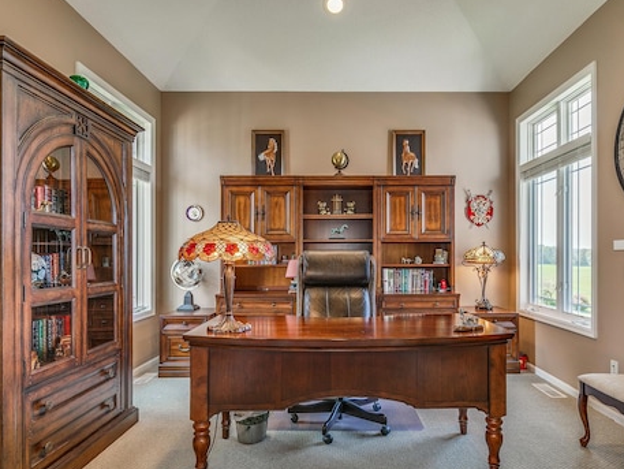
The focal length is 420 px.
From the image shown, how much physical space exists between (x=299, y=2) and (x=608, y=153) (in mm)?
3040

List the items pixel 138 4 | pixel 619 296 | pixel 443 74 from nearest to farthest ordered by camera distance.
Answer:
pixel 619 296 < pixel 138 4 < pixel 443 74

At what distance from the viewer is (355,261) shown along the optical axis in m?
3.01

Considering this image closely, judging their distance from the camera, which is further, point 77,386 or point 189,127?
point 189,127

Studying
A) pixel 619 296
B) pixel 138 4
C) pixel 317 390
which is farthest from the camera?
pixel 138 4

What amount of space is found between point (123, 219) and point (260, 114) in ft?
7.66

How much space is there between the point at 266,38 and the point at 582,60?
2.94 m

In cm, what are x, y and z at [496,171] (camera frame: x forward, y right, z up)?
(461, 211, 72)

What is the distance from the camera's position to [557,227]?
3616 millimetres

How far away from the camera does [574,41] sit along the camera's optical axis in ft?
10.9

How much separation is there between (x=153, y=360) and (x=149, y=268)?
0.97 m

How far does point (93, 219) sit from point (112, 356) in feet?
2.92

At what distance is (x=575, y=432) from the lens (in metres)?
2.56

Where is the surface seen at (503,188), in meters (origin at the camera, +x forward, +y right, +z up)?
(4.60, 2.19, 0.53)

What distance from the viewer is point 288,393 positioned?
6.89ft

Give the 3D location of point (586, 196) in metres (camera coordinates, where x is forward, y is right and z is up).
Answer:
(3.22, 2.25, 0.31)

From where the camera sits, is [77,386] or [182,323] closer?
[77,386]

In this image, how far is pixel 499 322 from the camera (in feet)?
13.1

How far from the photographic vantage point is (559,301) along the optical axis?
3.61m

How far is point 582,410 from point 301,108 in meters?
3.92

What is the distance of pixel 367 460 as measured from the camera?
2.33 m

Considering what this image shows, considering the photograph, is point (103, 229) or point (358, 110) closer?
point (103, 229)

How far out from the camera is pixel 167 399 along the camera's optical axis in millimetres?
3521
